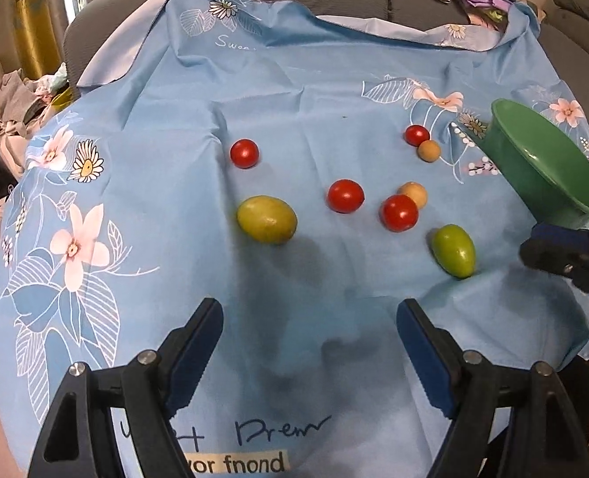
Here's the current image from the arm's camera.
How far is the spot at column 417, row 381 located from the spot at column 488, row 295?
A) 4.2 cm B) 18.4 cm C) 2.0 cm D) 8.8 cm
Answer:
D
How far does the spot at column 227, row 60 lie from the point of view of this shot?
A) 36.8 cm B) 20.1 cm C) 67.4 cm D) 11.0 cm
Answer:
A
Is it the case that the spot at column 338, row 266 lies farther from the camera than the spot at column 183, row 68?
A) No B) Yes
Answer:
A
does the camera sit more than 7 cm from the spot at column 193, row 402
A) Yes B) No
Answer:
A
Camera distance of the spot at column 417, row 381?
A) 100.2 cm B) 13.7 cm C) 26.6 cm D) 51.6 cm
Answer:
B
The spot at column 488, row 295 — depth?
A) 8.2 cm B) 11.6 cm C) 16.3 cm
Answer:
C
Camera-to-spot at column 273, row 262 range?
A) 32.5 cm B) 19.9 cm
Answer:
B
